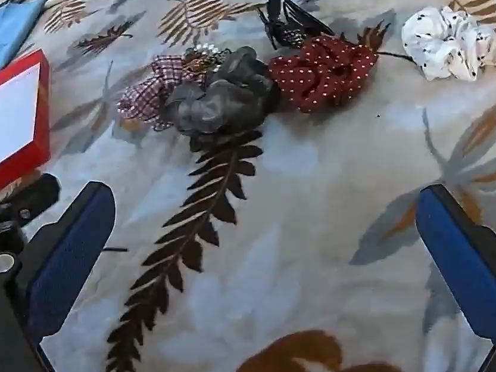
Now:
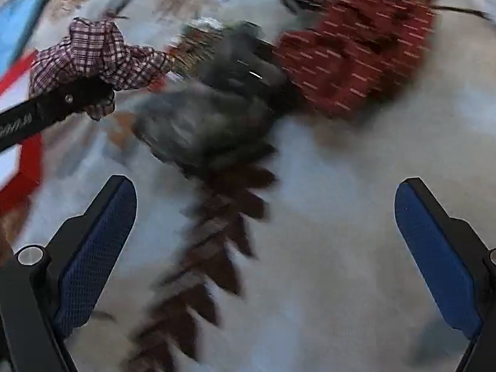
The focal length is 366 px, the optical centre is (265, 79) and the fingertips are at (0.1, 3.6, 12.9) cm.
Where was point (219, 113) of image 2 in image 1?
[236, 99]
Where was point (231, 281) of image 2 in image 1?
[227, 215]
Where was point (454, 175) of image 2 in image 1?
[382, 152]
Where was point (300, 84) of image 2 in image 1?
[285, 90]
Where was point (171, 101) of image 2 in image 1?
[201, 90]
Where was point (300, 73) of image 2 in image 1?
[285, 82]
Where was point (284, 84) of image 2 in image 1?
[274, 89]
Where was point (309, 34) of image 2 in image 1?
[293, 58]
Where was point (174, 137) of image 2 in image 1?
[202, 116]
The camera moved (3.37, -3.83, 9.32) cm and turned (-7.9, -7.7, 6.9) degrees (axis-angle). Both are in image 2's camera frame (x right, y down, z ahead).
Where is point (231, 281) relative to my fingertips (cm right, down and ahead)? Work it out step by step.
In image 1: (227, 215)
Lens distortion: too large to triangulate
Depth ≈ 16.1 cm
Right of the camera ≈ -1.7 cm
Down from the camera ≈ 10.0 cm
From the fingertips = (right, down, depth) − fingertips = (-1.7, 10.0, 16.1) − (0.1, 3.6, 12.9) = (-1.8, 6.4, 3.2) cm
Between the fingers? no
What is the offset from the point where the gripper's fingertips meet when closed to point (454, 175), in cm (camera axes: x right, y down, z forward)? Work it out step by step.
In image 1: (382, 152)
Lens distortion: too large to triangulate
Depth ≈ 14.6 cm
Right of the camera ≈ 8.6 cm
Down from the camera ≈ 4.3 cm
From the fingertips = (right, down, depth) − fingertips = (8.6, 4.3, 14.6) − (0.1, 3.6, 12.9) = (8.5, 0.7, 1.7) cm
Between the fingers? no
